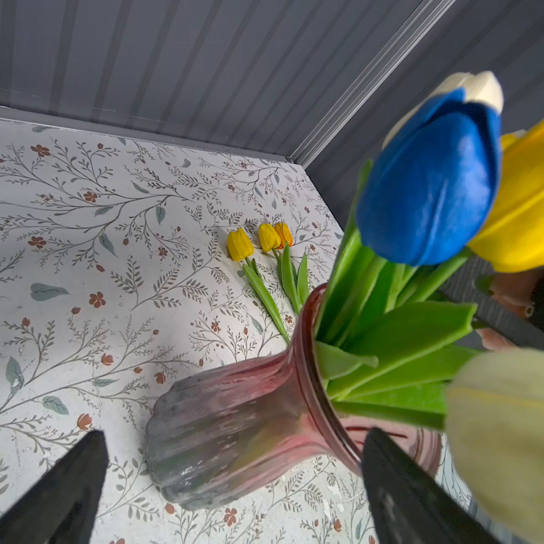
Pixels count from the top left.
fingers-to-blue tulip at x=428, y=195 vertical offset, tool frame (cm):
up: 7.0
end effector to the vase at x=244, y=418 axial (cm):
7.1
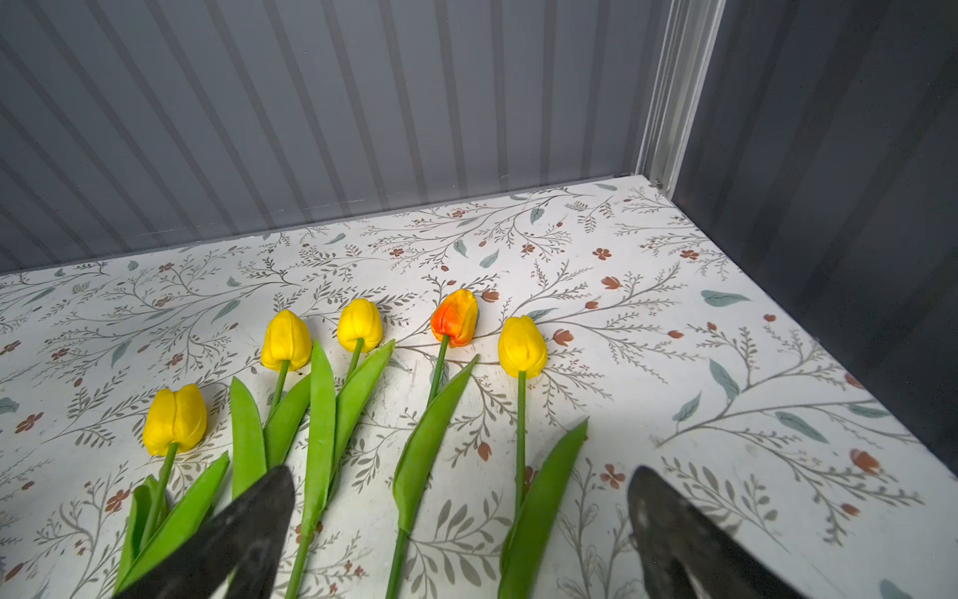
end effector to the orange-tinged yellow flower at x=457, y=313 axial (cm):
15.0
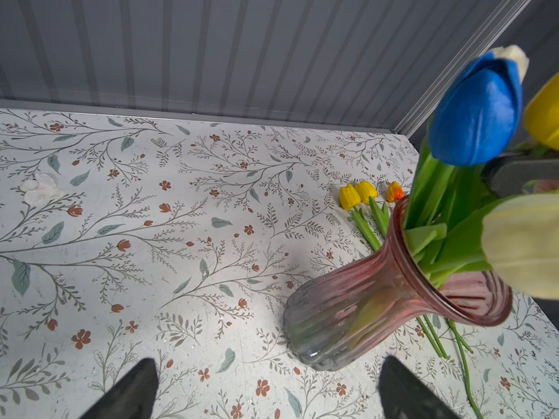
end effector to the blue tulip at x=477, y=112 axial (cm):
5.7
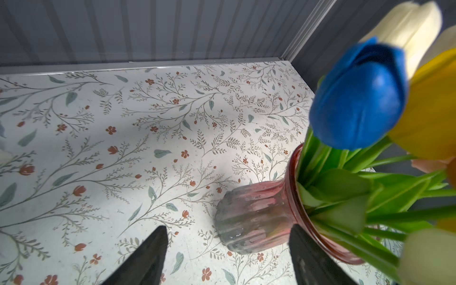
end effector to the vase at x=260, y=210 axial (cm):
7.6
